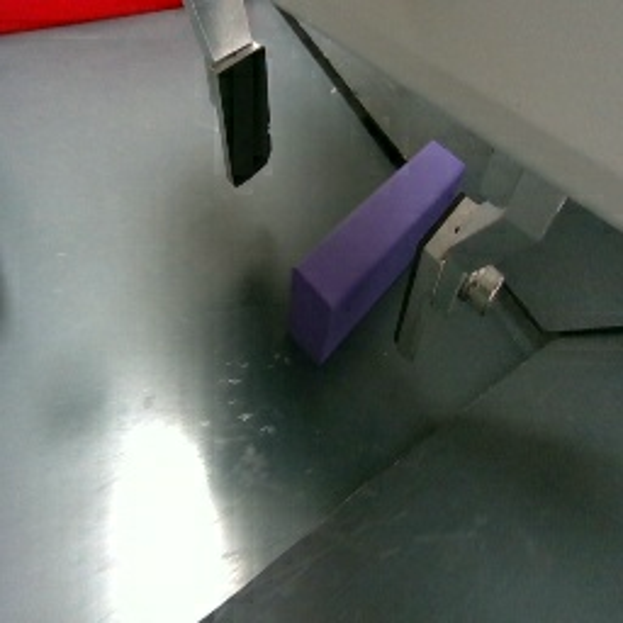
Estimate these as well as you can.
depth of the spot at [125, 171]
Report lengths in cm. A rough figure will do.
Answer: 20
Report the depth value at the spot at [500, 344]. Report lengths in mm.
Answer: 177
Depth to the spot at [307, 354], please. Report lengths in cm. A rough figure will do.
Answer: 16
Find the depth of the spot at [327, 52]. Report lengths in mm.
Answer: 263
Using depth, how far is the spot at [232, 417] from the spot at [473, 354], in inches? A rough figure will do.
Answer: 4
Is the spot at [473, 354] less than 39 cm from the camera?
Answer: yep
